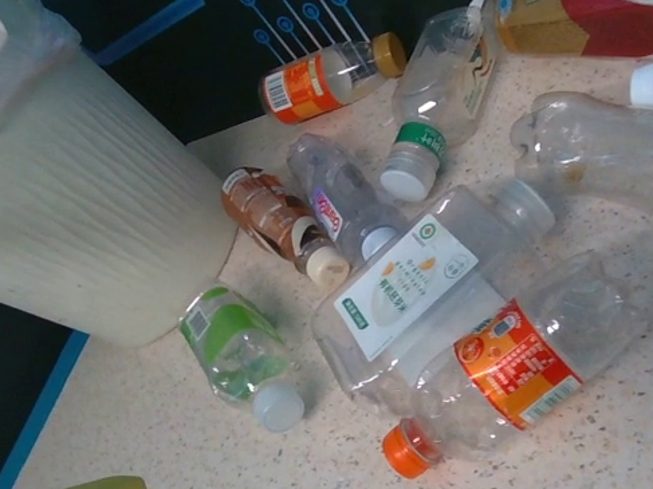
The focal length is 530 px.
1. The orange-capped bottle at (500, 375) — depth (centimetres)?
25.8 centimetres.
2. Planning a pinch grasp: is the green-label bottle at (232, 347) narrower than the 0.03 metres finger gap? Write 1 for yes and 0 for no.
0
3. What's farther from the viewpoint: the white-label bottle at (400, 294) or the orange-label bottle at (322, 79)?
The orange-label bottle.
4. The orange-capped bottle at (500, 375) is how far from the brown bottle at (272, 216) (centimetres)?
26.7 centimetres.
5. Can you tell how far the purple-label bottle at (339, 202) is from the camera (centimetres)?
39.3 centimetres.
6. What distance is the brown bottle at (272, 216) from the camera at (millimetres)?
443 millimetres.
